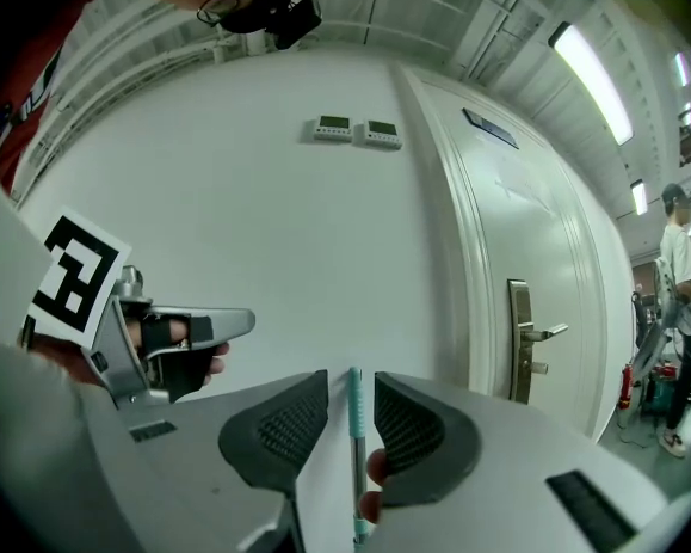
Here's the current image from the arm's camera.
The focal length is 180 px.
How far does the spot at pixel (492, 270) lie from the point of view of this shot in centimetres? Around 32.9 cm.
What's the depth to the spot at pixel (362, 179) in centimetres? 32.7 cm from the camera.
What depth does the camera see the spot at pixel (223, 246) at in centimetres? Looks like 26.3 cm.
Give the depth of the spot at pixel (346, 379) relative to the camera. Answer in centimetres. I'd estimate 24.0 cm.
